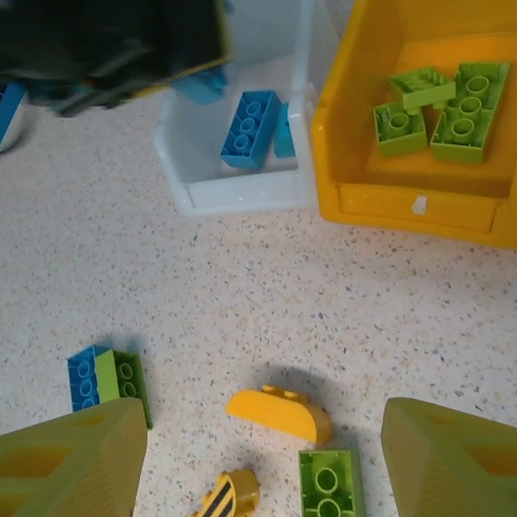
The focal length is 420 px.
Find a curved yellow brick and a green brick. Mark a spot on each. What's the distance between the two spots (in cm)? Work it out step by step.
Curved yellow brick: pixel (279, 414), depth ≈ 25.4 cm
Green brick: pixel (330, 483), depth ≈ 24.1 cm
Offset in the image plane ≈ 4.5 cm
Depth offset = 25.4 − 24.1 = 1.3 cm
Total distance = √(offset in the image plane² + depth offset²) = √(4.5² + 1.3²) = 4.7 cm
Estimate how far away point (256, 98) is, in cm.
35.9
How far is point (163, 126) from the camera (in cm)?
32.4
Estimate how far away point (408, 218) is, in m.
0.255
